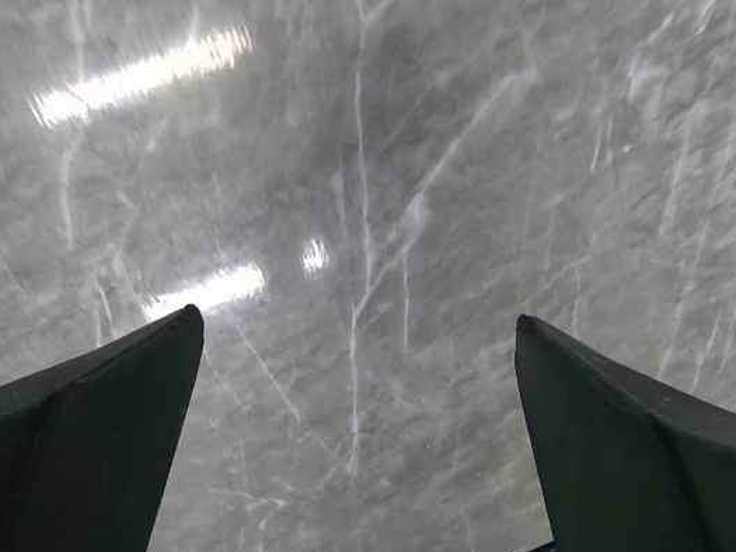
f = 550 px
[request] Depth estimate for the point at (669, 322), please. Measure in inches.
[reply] 13.3 inches
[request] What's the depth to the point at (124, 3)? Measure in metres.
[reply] 0.233 metres
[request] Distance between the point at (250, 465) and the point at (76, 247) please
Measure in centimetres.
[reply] 15.5 centimetres
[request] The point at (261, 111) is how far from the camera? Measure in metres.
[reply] 0.257 metres
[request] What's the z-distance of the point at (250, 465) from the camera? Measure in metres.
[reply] 0.322 metres
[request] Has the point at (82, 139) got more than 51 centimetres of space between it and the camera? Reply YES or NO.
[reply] NO
